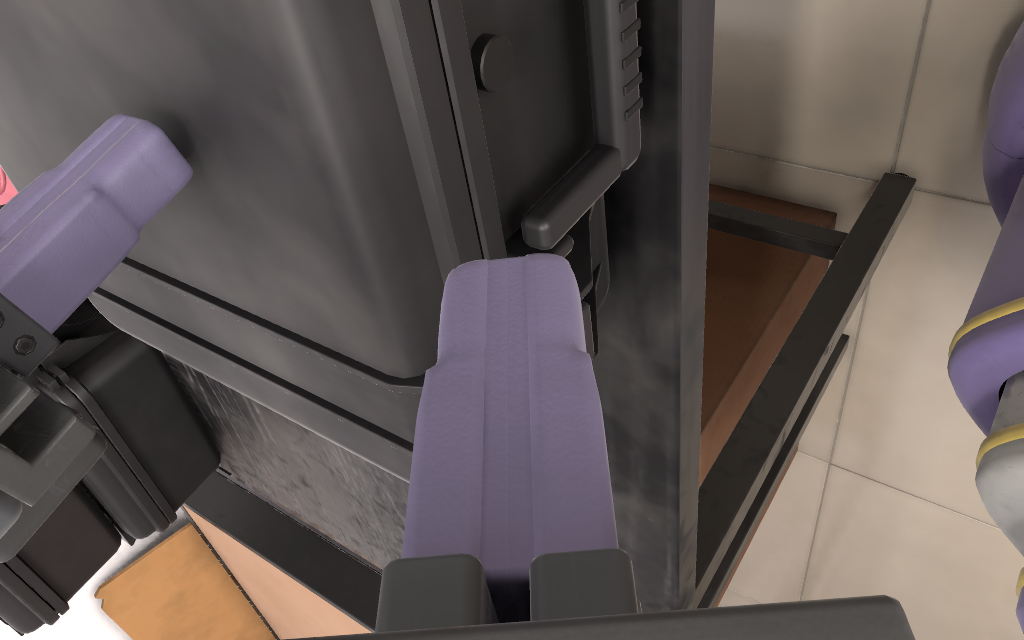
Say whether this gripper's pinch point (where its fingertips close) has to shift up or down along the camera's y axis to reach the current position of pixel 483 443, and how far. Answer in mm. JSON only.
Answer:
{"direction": "down", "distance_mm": 19}

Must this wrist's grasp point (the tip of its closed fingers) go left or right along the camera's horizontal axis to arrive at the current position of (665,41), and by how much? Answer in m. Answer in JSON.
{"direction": "right", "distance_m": 0.046}

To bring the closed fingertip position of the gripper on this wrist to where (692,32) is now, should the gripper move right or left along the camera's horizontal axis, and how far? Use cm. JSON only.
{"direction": "right", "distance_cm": 5.5}

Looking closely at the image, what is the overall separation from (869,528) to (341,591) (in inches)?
39.67

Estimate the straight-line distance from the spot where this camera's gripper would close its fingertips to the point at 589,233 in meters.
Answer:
0.135

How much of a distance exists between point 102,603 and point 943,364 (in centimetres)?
129.8

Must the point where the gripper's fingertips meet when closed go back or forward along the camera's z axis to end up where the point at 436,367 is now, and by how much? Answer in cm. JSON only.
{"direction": "back", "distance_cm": 2.2}

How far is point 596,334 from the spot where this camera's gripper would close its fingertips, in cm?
14.3

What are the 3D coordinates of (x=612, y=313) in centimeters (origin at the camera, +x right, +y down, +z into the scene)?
(4.3, -0.3, 34.0)

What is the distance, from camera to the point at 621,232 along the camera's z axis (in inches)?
12.06

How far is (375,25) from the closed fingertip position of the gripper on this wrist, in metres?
0.073

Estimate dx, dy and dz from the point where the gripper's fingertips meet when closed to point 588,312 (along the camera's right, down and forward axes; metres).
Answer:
(0.023, 0.002, 0.114)

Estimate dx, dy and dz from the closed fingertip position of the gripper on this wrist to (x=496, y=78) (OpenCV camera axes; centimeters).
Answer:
(-0.4, -5.7, 7.0)

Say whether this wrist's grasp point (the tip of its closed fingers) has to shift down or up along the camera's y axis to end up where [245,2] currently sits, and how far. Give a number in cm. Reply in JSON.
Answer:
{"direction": "up", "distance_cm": 5.8}

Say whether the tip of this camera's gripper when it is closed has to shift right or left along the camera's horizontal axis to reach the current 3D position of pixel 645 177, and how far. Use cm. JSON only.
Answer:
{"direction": "right", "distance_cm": 4.7}

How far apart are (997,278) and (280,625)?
1.243m

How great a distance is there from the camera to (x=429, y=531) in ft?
0.290

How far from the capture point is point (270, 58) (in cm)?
16.3

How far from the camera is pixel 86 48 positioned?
0.206 m

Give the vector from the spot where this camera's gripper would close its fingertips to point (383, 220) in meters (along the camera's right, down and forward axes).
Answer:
(-0.031, -0.020, 0.059)
